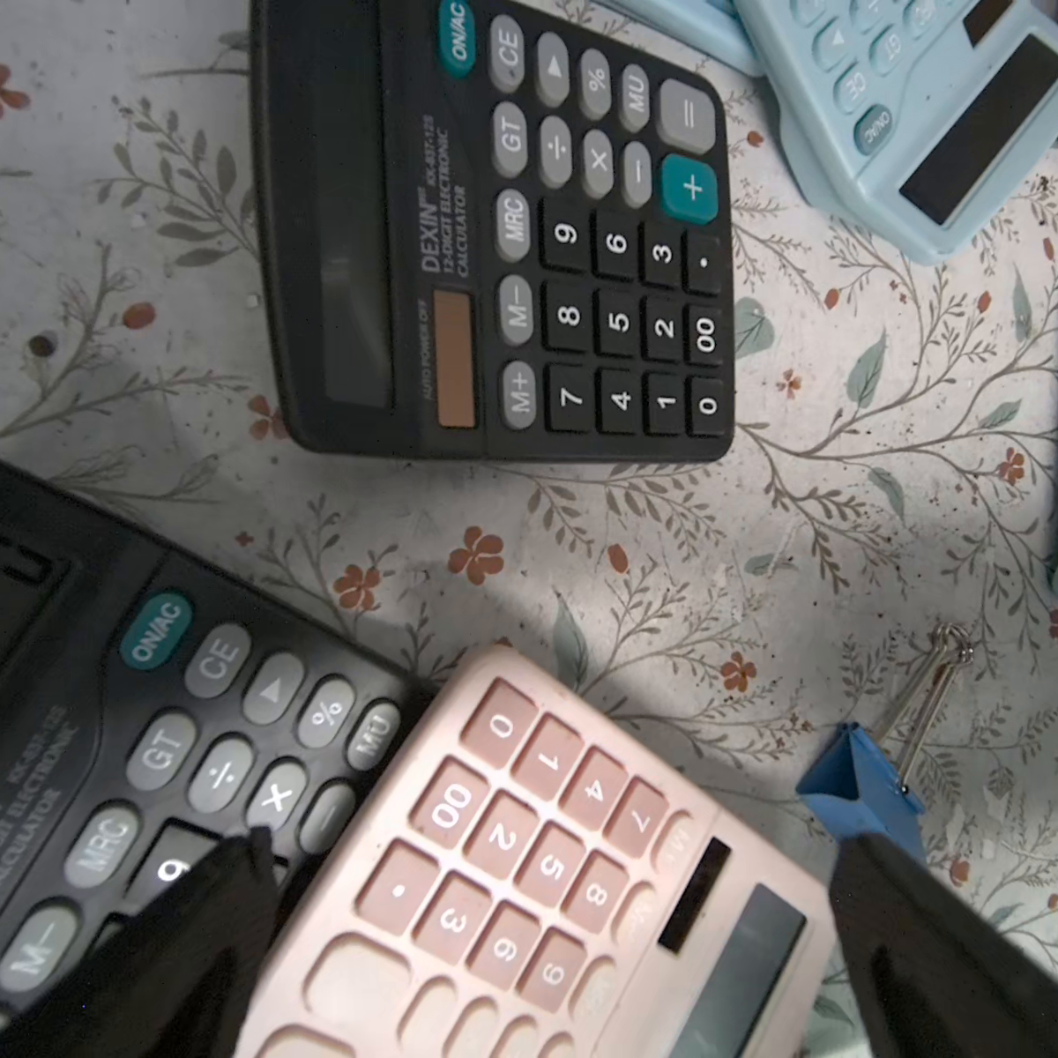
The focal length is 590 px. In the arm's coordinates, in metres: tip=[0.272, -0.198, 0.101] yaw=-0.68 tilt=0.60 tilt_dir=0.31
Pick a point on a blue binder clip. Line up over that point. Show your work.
Blue binder clip: pixel (854, 791)
Where the gripper would land: (461, 745)
Error right in the picture ≈ 0.142 m
Error up in the picture ≈ -0.033 m
Picture right, in the arm's axes = (cos(yaw), sin(yaw)) = (cos(-0.68), sin(-0.68)) = (0.778, -0.629)
Picture up, in the arm's axes = (-sin(yaw), cos(yaw)) = (0.629, 0.778)
Move = error right × picture right + error up × picture up = 0.142 × (0.778, -0.629) + (-0.033) × (0.629, 0.778) = (0.090, -0.115) m
New position = tip + move = (0.272, -0.198) + (0.090, -0.115) = (0.362, -0.313) m
Distance to move = √(0.090² + (-0.115)²) = 0.146 m
Lined up already (within 0.02 m)? 0.146 ≥ 0.02, so no
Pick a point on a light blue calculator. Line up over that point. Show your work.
Light blue calculator: pixel (930, 93)
Where the gripper would land: (461, 745)
Error right in the picture ≈ 0.163 m
Error up in the picture ≈ 0.195 m
Picture right, in the arm's axes = (cos(yaw), sin(yaw)) = (cos(-0.68), sin(-0.68)) = (0.778, -0.629)
Picture up, in the arm's axes = (-sin(yaw), cos(yaw)) = (0.629, 0.778)
Move = error right × picture right + error up × picture up = 0.163 × (0.778, -0.629) + 0.195 × (0.629, 0.778) = (0.249, 0.049) m
New position = tip + move = (0.272, -0.198) + (0.249, 0.049) = (0.521, -0.149) m
Distance to move = √(0.249² + 0.049²) = 0.254 m
Lined up already (within 0.02 m)? 0.254 ≥ 0.02, so no
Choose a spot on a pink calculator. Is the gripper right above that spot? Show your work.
Pink calculator: pixel (542, 905)
Where the gripper would land: (461, 745)
Error right in the picture ≈ 0.022 m
Error up in the picture ≈ -0.044 m
Picture right, in the arm's axes = (cos(yaw), sin(yaw)) = (cos(-0.68), sin(-0.68)) = (0.778, -0.629)
Picture up, in the arm's axes = (-sin(yaw), cos(yaw)) = (0.629, 0.778)
Move = error right × picture right + error up × picture up = 0.022 × (0.778, -0.629) + (-0.044) × (0.629, 0.778) = (-0.011, -0.048) m
New position = tip + move = (0.272, -0.198) + (-0.011, -0.048) = (0.261, -0.246) m
Distance to move = √((-0.011)² + (-0.048)²) = 0.049 m
Lined up (within 0.02 m)? 0.049 ≥ 0.02, so no
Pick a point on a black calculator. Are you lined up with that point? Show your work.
Black calculator: pixel (495, 233)
Where the gripper would land: (461, 745)
Error right in the picture ≈ 0.010 m
Error up in the picture ≈ 0.126 m
Picture right, in the arm's axes = (cos(yaw), sin(yaw)) = (cos(-0.68), sin(-0.68)) = (0.778, -0.629)
Picture up, in the arm's axes = (-sin(yaw), cos(yaw)) = (0.629, 0.778)
Move = error right × picture right + error up × picture up = 0.010 × (0.778, -0.629) + 0.126 × (0.629, 0.778) = (0.087, 0.092) m
New position = tip + move = (0.272, -0.198) + (0.087, 0.092) = (0.359, -0.106) m
Distance to move = √(0.087² + 0.092²) = 0.127 m
Lined up (within 0.02 m)? 0.127 ≥ 0.02, so no
